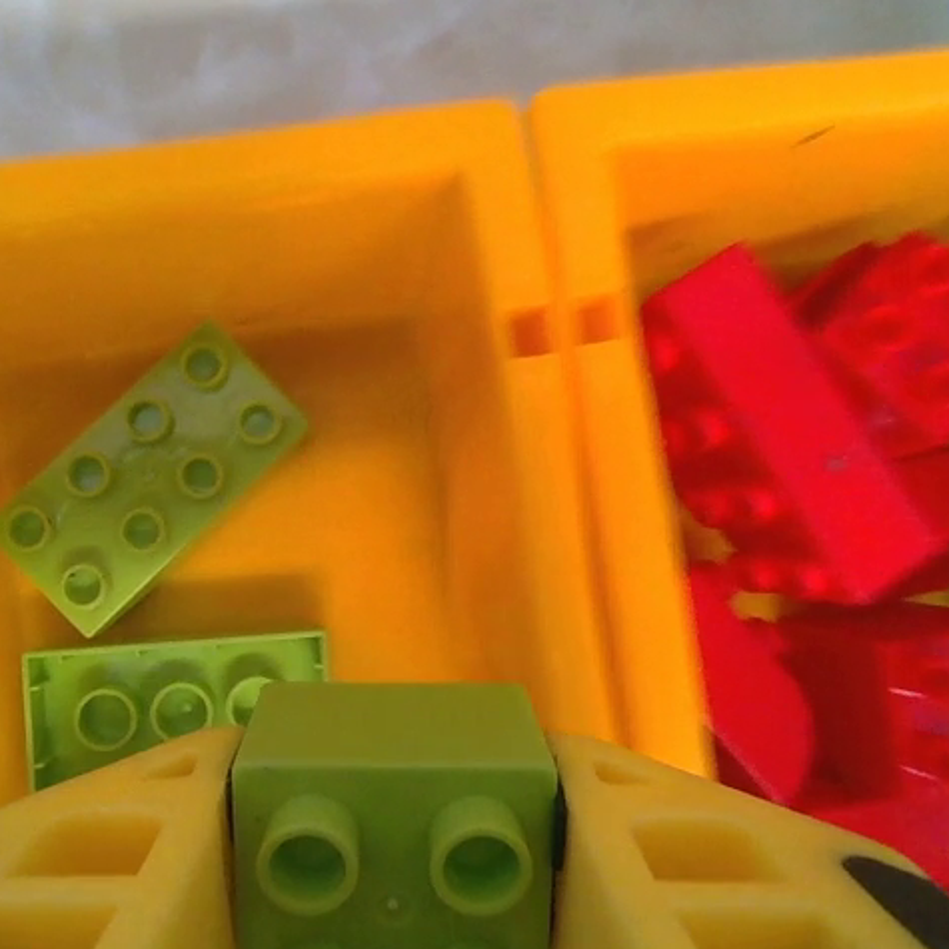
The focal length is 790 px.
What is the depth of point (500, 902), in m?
0.072
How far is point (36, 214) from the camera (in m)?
0.110
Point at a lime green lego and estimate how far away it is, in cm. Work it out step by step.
Pixel: (152, 474)
Edge pixels: (38, 584), (258, 372)
Apparent span = sqrt((258 - 38)**2 + (584 - 372)**2) = 306 px
True span ~ 6.2 cm
Distance from the camera = focal length * true span / apparent span = 790 * 6.2 / 306 = 16.0 cm
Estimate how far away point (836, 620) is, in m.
0.170
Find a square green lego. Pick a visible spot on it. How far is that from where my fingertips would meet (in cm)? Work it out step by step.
Where the fingertips would meet: at (397, 773), depth ~ 9.4 cm
Square green lego: at (392, 808), depth ~ 7.4 cm
Forward = object depth - fingertip depth = 7.4 - 9.4 = -2.0 cm
Right of the fingertips ~ -0.1 cm
Down from the fingertips ~ -0.4 cm
Straight-line distance = sqrt(forward**2 + right**2 + down**2) = sqrt((-2.0)**2 + (-0.1)**2 + (-0.4)**2) = 2.0 cm
